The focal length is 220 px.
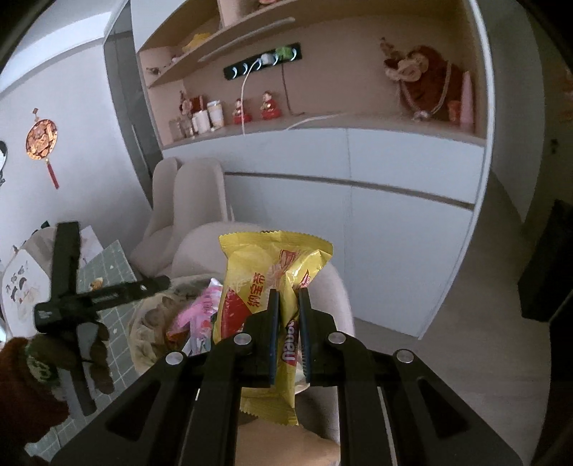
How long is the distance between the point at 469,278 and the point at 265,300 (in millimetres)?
1547

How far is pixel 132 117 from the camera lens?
4.079 ft

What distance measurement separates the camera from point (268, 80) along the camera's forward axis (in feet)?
2.87

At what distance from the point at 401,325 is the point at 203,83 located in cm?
181.7

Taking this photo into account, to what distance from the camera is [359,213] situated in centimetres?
74.1

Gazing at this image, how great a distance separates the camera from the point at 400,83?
58.6cm

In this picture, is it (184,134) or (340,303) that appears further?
(184,134)

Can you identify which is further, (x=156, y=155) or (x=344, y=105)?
(x=156, y=155)

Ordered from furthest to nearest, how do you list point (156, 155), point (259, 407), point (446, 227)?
point (156, 155) > point (446, 227) > point (259, 407)

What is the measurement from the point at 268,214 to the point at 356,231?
0.42 metres

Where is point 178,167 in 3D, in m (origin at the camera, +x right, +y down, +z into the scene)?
(-0.644, -0.434, 1.143)

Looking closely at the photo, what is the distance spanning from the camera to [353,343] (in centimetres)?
7.2

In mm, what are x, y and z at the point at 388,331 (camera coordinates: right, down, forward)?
(527, 473, 1000)

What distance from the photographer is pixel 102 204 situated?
1.59m

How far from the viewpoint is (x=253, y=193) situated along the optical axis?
98.9cm

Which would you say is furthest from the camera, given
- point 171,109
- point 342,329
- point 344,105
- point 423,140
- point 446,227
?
point 171,109

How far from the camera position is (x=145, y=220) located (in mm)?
2049

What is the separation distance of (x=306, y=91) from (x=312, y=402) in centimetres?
109.0

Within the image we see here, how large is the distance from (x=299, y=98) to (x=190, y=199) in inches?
27.22

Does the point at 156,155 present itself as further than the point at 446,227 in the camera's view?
Yes

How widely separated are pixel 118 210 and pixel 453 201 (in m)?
2.55

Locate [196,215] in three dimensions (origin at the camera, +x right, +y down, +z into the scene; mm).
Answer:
(-426, -116, 970)

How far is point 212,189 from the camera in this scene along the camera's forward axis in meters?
0.84
